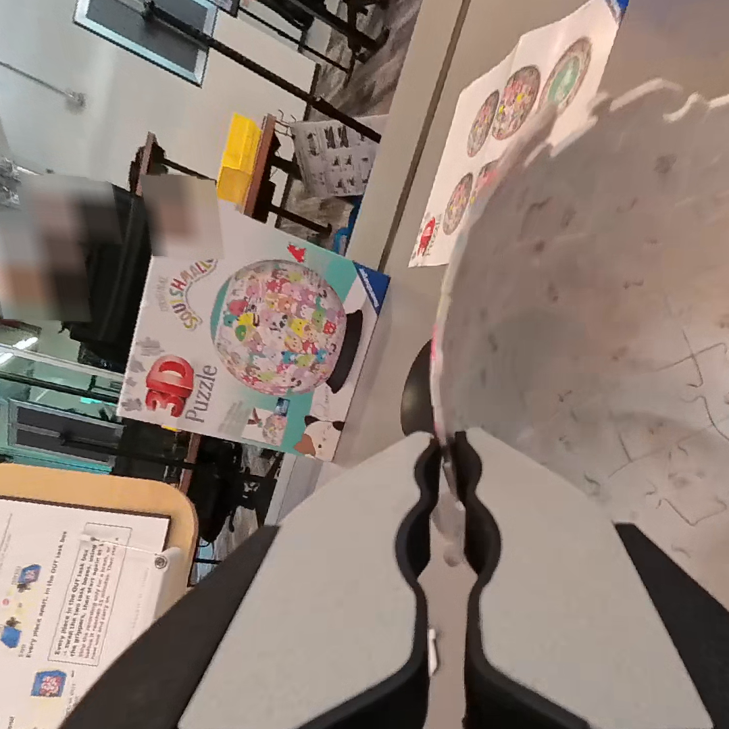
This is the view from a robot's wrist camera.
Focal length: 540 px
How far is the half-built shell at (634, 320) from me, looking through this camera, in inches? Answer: It's about 6.4 in away.
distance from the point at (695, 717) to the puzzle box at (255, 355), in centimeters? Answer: That's roughly 49.4 cm.
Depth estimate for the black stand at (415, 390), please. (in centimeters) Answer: Maybe 38.0 cm.
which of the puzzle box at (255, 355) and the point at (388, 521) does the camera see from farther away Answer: The puzzle box at (255, 355), it's more distant.
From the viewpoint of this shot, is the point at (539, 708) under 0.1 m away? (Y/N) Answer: Y.
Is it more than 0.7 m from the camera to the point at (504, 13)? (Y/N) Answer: N.
